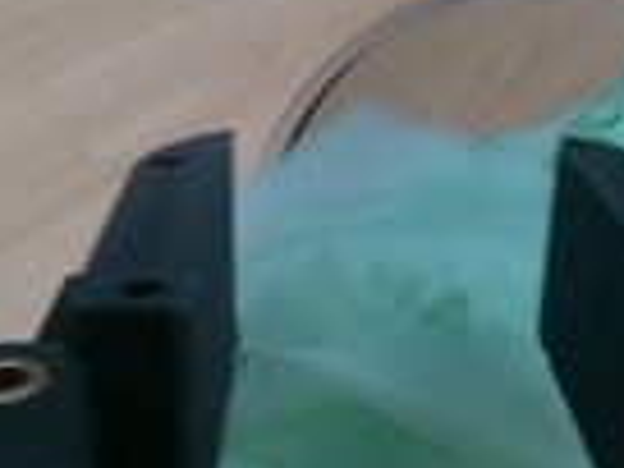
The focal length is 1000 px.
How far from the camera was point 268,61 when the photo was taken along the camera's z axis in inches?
16.60

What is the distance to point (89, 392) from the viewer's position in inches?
2.82

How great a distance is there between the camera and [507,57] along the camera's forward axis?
20.3 cm

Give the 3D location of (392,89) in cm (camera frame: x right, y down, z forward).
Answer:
(1.5, -2.8, 18.8)

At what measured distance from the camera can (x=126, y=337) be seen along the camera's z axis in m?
0.073

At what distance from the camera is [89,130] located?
38.7 centimetres

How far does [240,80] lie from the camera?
1.355 ft

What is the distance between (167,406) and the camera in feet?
0.245

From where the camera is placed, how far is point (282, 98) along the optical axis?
15.96 inches

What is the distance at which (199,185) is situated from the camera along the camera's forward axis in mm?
93

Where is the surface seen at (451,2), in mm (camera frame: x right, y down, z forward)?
(27, -45, 191)
